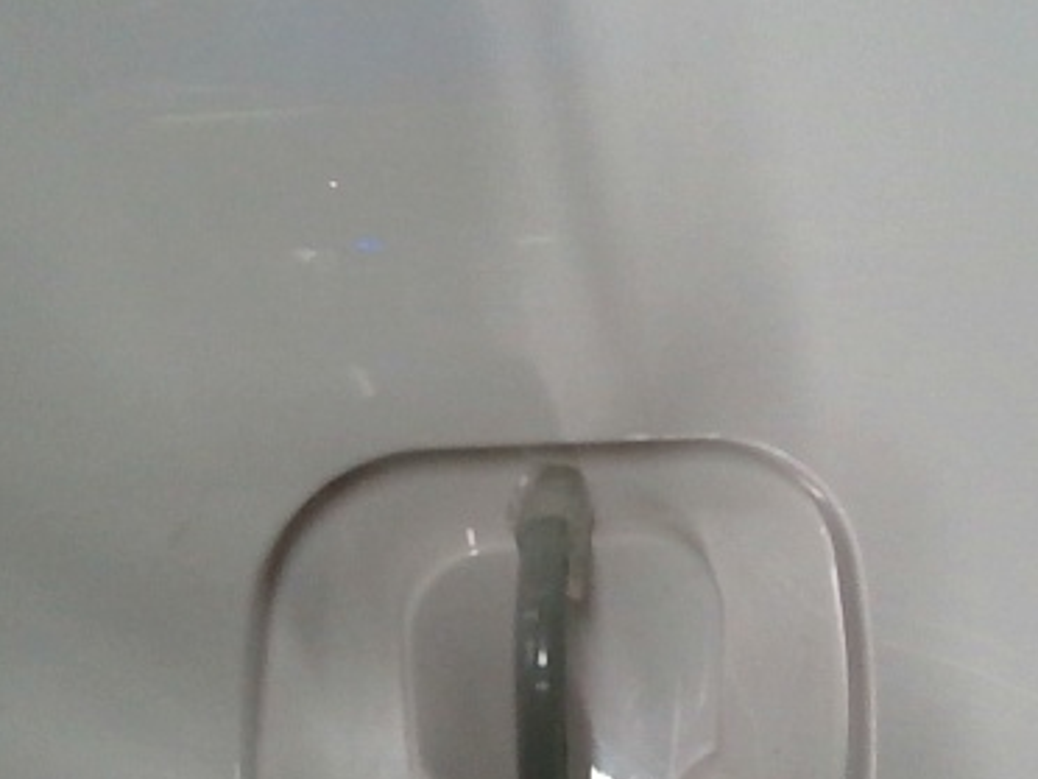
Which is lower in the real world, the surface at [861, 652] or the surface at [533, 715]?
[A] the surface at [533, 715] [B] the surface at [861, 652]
[B] the surface at [861, 652]
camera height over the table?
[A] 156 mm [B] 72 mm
[A] 156 mm
